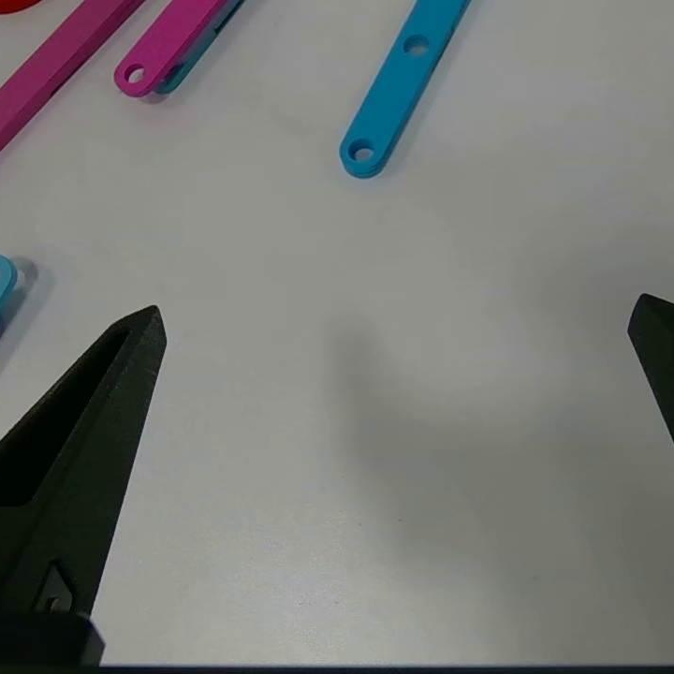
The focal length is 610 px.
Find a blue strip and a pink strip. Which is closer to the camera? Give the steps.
Blue strip: pixel (389, 104), depth ≈ 23.6 cm
Pink strip: pixel (36, 95), depth ≈ 26.7 cm
Comparison: 23.6 < 26.7
Answer: blue strip
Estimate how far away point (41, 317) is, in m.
0.25
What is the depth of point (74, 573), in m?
0.08
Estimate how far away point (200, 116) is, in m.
0.26
